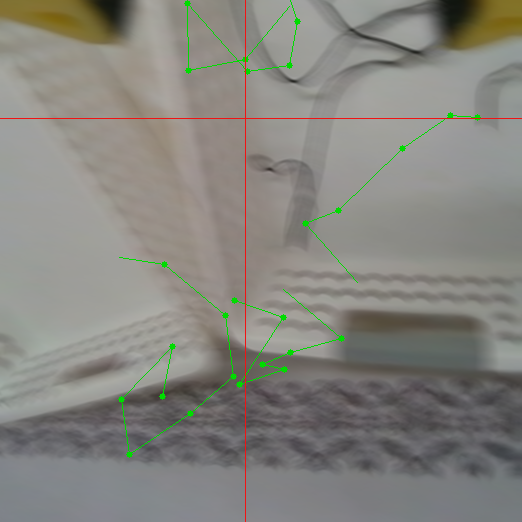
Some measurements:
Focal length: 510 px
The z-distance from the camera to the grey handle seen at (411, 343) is 274 mm.
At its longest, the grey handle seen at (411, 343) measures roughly 77 mm.
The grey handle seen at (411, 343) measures 18 mm across.
